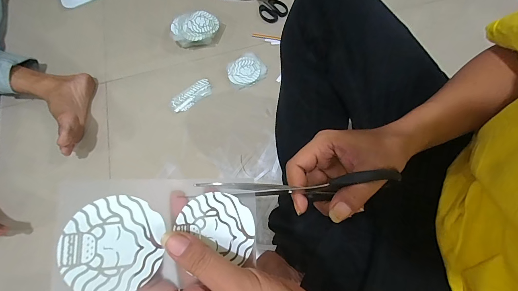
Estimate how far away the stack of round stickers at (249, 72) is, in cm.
70.3
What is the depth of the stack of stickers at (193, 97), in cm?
68.4
